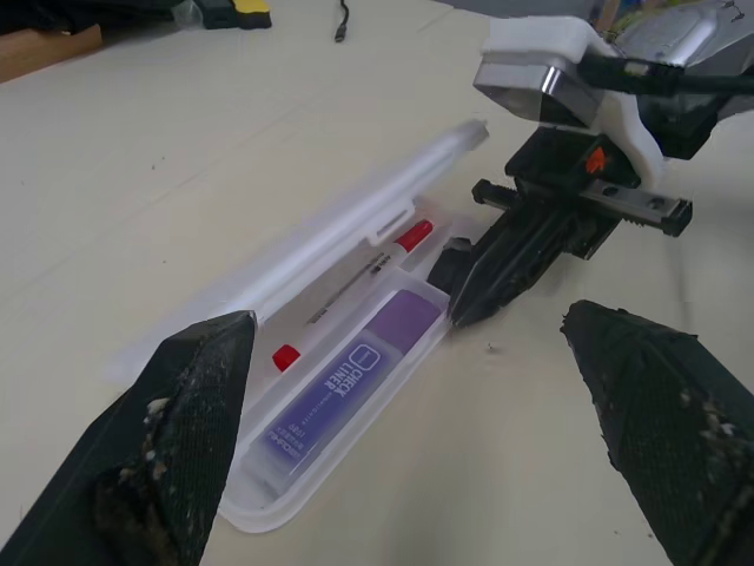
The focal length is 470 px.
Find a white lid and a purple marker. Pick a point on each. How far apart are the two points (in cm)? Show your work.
White lid: pixel (378, 205), depth ~ 20.5 cm
Purple marker: pixel (278, 456), depth ~ 19.0 cm
Difference across the image ~ 11.2 cm
Depth difference = 20.5 - 19.0 = 1.5 cm
Total distance = sqrt(difference across the image**2 + depth difference**2) = sqrt(11.2**2 + 1.5**2) = 11.3 cm
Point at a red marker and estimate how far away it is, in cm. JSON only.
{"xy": [394, 254], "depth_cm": 27.5}
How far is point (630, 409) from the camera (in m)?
0.079
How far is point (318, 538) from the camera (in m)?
0.175
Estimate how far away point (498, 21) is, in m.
0.181
